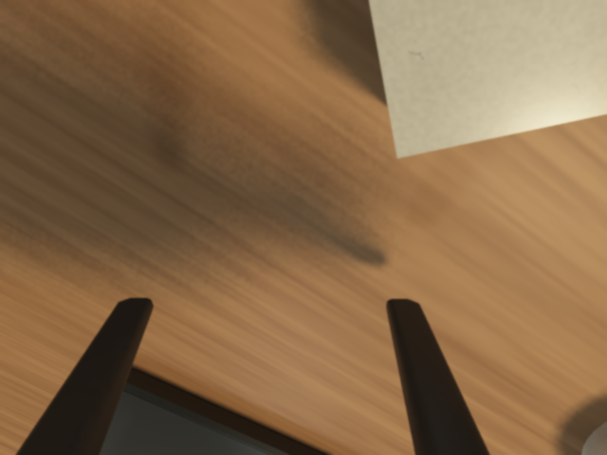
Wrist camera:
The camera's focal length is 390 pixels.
In the comparison between the spot at (x=274, y=128) and the block near (x=487, y=67), the closer to the camera is the block near (x=487, y=67).
The straight-line distance between the block near (x=487, y=67) and the spot at (x=549, y=161) is 1.7 in.
From the viewpoint of this photo, the spot at (x=604, y=199) is 3.2 in away.
